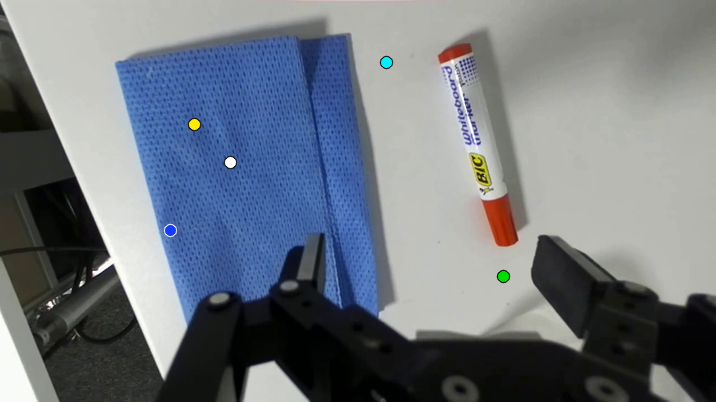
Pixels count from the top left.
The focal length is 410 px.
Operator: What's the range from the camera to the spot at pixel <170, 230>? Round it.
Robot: ~26 centimetres
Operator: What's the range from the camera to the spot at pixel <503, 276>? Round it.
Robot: ~30 centimetres
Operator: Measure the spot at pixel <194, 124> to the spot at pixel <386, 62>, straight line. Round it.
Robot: ~12 centimetres
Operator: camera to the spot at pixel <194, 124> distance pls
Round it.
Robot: ~24 centimetres
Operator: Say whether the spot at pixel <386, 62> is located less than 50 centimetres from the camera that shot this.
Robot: Yes
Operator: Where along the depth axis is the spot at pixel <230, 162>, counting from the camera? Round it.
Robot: ~25 centimetres
